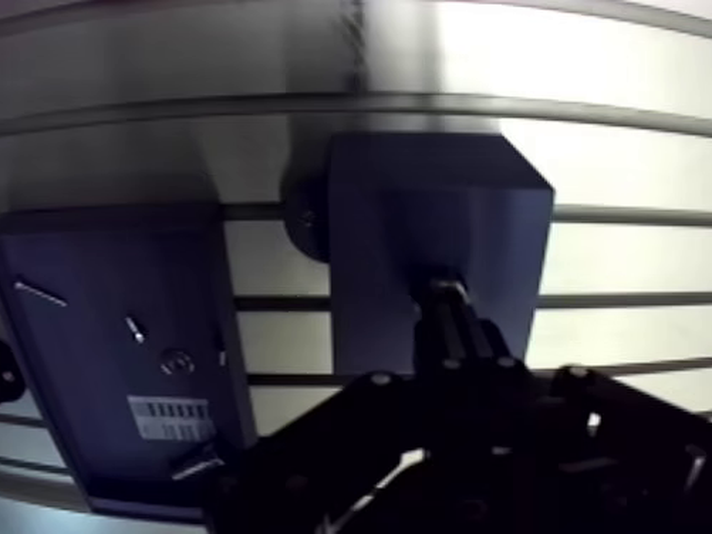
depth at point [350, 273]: 18.2 cm
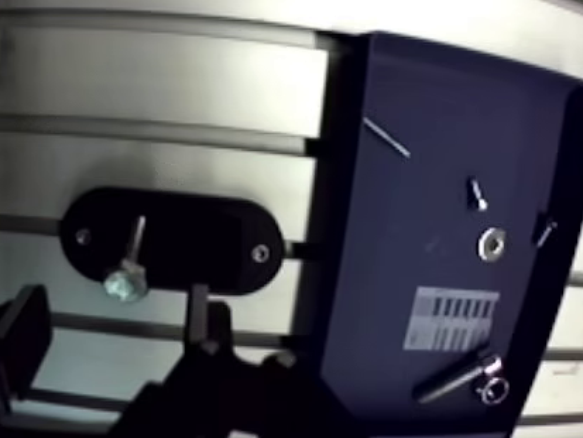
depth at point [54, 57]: 21.9 cm
